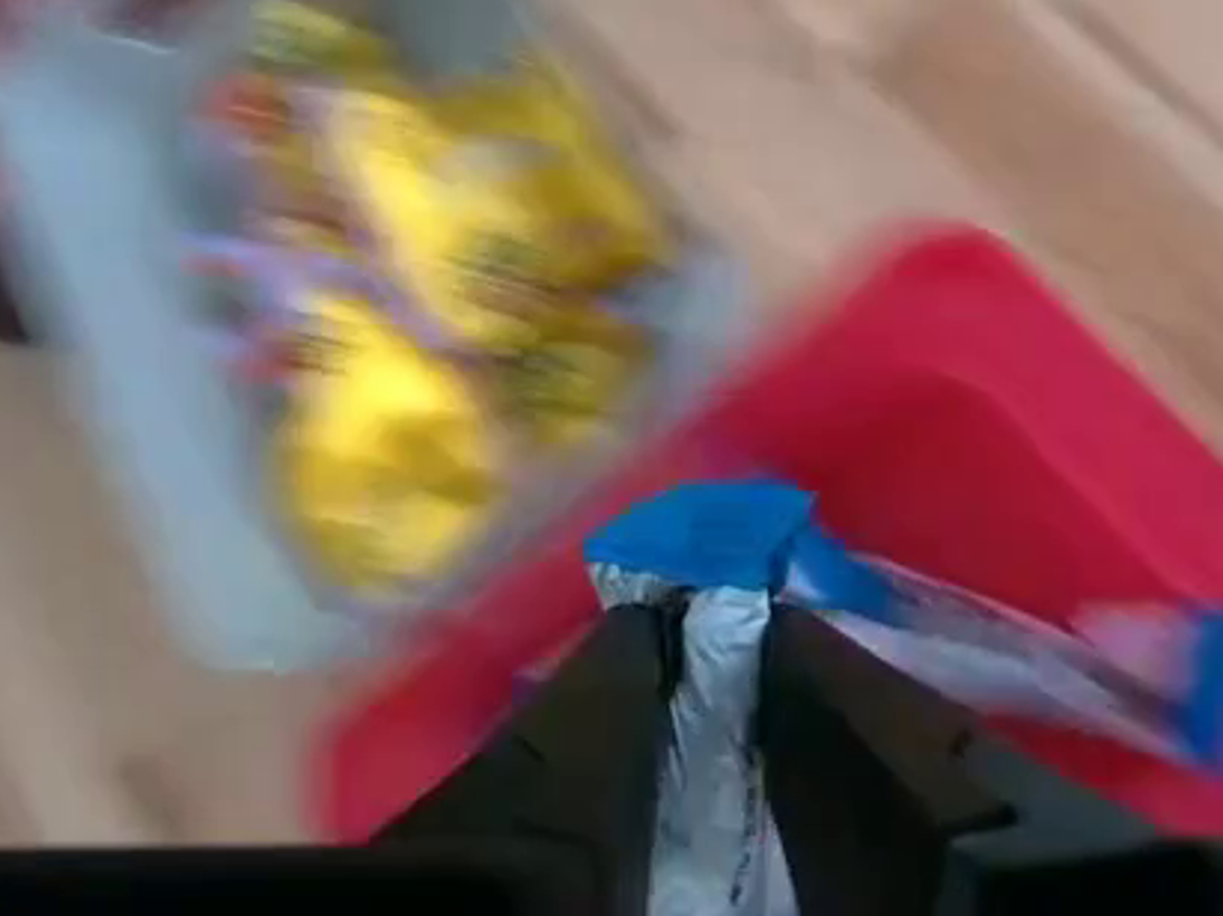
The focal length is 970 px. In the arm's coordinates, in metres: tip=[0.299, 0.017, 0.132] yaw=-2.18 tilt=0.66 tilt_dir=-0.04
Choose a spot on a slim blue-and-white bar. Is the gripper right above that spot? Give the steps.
Slim blue-and-white bar: pixel (703, 685)
Spot straight below the gripper: (719, 641)
Gap right in the picture ≈ 0.001 m
Gap up in the picture ≈ -0.005 m
Picture right, in the arm's axes = (cos(yaw), sin(yaw)) = (cos(-2.18), sin(-2.18)) = (-0.572, -0.820)
Picture up, in the arm's axes = (-sin(yaw), cos(yaw)) = (0.820, -0.572)
Move = gap right × picture right + gap up × picture up = 0.001 × (-0.572, -0.820) + (-0.005) × (0.820, -0.572) = (-0.005, 0.002) m
Goal = tip + move = (0.299, 0.017) + (-0.005, 0.002) = (0.294, 0.019) m
Distance to move = √((-0.005)² + 0.002²) = 0.005 m
Lined up (within 0.02 m)? 0.005 < 0.02, so yes
